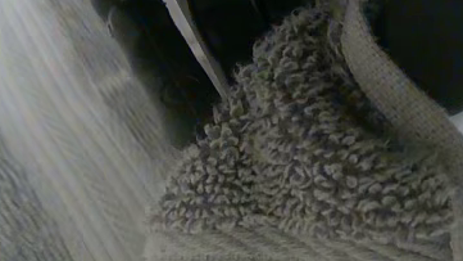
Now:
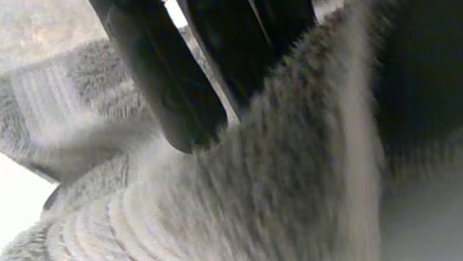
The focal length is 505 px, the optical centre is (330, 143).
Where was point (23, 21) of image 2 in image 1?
out of view
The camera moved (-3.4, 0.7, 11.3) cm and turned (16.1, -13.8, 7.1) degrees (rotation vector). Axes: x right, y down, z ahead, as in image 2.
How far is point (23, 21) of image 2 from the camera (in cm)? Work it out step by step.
Match in image 1: out of view, so can't triangulate
Depth by eye ≈ 56.5 cm
